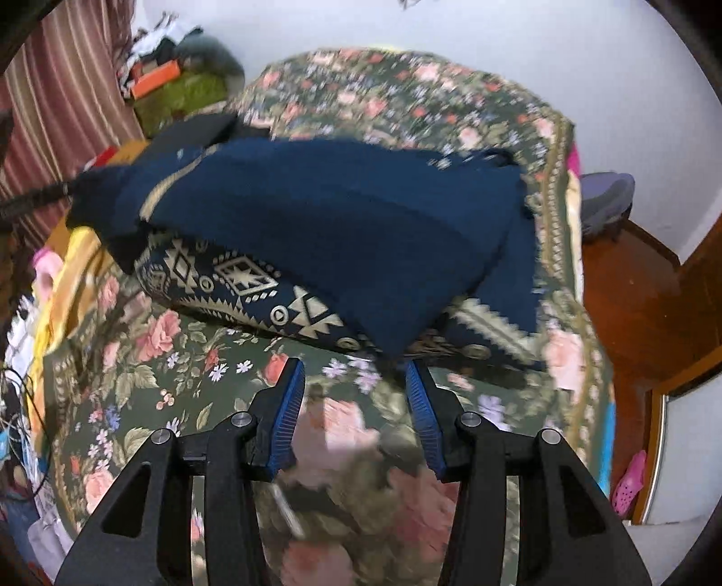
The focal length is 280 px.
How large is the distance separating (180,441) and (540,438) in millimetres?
108

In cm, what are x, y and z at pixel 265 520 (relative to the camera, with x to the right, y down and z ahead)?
(-3.8, 9.8, 9.0)

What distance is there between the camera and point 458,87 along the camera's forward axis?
0.39 metres

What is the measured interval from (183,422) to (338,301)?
13.1cm

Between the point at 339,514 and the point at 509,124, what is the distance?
1.984ft

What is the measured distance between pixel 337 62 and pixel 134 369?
2.252ft

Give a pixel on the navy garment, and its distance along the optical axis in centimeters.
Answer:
(339,225), 13.9 centimeters

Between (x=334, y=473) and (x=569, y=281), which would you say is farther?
(x=569, y=281)

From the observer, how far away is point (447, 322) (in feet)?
0.44

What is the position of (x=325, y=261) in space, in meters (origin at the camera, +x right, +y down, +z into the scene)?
(-0.014, -0.020, 0.144)

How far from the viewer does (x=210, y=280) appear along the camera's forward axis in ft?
0.57

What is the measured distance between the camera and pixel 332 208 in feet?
0.46

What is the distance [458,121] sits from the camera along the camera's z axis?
41.0 centimetres

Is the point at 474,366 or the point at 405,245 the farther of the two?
the point at 474,366

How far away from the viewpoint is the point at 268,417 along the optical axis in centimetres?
7.7

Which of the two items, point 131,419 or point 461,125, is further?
point 461,125

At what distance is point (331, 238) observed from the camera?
0.463ft

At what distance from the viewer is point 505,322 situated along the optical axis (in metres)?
0.13
